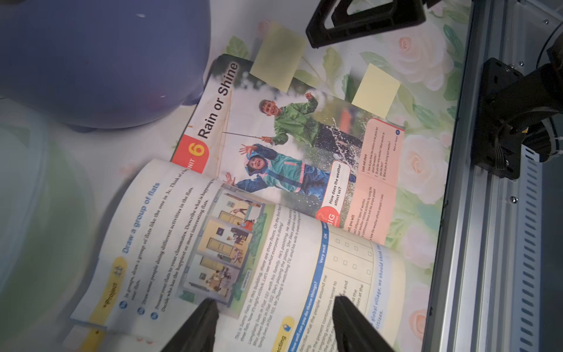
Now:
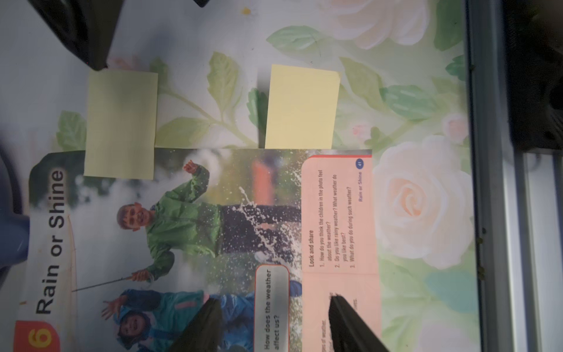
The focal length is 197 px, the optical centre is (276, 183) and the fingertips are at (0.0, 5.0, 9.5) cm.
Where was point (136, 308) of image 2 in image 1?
[261, 155]
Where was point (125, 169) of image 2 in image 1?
[273, 81]
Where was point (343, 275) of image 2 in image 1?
[378, 181]
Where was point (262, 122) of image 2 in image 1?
[349, 92]
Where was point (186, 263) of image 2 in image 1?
[294, 143]
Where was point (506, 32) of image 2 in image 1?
[478, 105]
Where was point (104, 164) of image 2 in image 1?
[262, 72]
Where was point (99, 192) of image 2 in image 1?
[254, 86]
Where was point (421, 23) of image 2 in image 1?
[439, 82]
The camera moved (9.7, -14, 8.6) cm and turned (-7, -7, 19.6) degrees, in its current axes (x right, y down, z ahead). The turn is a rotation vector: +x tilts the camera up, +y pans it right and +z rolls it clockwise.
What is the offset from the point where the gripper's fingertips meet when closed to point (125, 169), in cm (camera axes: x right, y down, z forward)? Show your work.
In image 1: (273, 81)
Lens distortion: small
With the camera's turn undone = (273, 81) rotated by (7, 7, -19.6) degrees = (257, 53)
Disparity in x = 257 − 125 = 132 px
Pixels from centre = 257 − 276 = -19 px
Depth = (focal length × move right − pixels from centre × move ahead) / disparity = (197 × 9.7 − (-19) × 8.6) / 132 = (1910.9 − (-163.4)) / 132 = 2074.3 / 132 = 15.7 cm
Right of the camera = (x − centre x) × depth / focal length = (125 − 276) × 15.7 / 197 = -12.0 cm
Down from the camera = (y − centre y) × depth / focal length = (169 − 183) × 15.7 / 197 = -1.1 cm
From the fingertips = (right, down, depth) − fingertips = (-12.0, -1.1, 15.7) − (0.0, 5.0, 9.5) = (-12.0, -6.1, 6.2) cm
Between the fingers? no
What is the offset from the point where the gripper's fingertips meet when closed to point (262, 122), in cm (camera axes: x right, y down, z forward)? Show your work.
In image 1: (349, 92)
Lens distortion: small
With the camera's turn undone = (349, 92) rotated by (7, 7, -19.6) degrees = (340, 29)
Disparity in y = 29 − 122 = -93 px
Pixels from centre = 29 − 183 = -154 px
Depth = (focal length × move down − pixels from centre × move ahead) / disparity = (197 × (-14) − (-154) × 8.6) / (-93) = (-2758 − (-1324.4)) / (-93) = -1433.6 / (-93) = 15.4 cm
Right of the camera ≈ -1.1 cm
Down from the camera ≈ -4.5 cm
From the fingertips = (right, down, depth) − fingertips = (-1.1, -4.5, 15.4) − (0.0, 5.0, 9.5) = (-1.1, -9.5, 5.9) cm
Between the fingers? no
